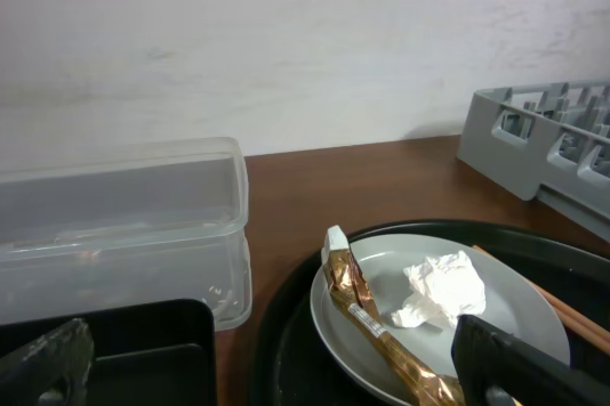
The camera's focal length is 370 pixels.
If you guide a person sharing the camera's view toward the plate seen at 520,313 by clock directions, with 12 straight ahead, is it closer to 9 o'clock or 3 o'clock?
3 o'clock

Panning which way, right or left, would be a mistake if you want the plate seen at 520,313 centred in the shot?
left

